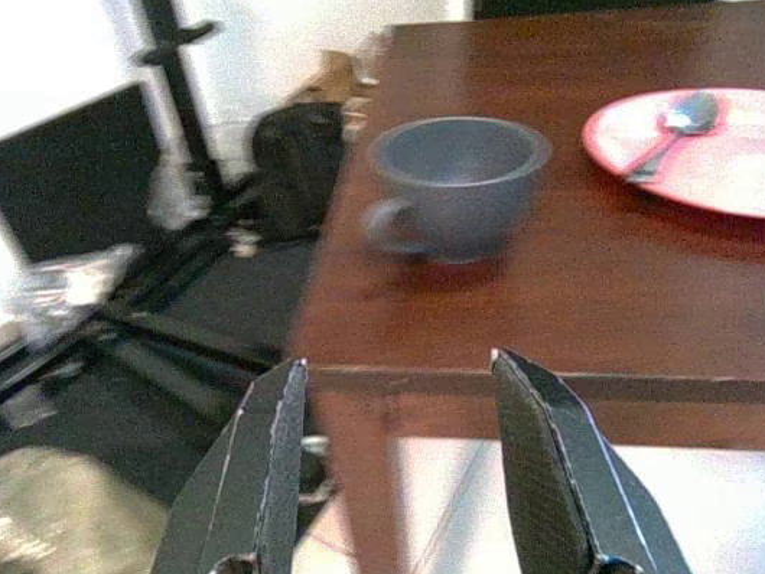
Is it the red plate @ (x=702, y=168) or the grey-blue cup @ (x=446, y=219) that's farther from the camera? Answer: The red plate
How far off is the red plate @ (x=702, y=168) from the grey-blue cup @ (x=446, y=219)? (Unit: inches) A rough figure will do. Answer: About 9 inches
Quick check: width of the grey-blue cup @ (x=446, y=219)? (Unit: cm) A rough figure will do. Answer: About 9 centimeters
